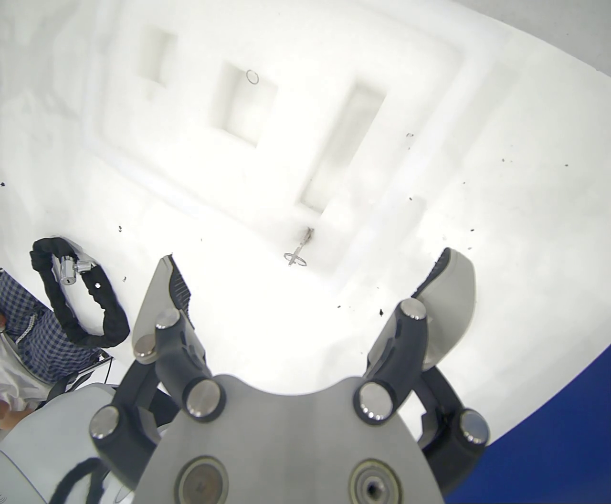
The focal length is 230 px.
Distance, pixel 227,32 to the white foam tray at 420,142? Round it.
Around 16 centimetres.
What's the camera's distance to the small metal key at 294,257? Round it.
20 centimetres, roughly.
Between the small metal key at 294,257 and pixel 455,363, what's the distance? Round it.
It's about 20 centimetres.
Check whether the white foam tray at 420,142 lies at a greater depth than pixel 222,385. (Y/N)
Y
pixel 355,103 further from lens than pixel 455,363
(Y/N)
N
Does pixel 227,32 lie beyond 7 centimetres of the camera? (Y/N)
Y
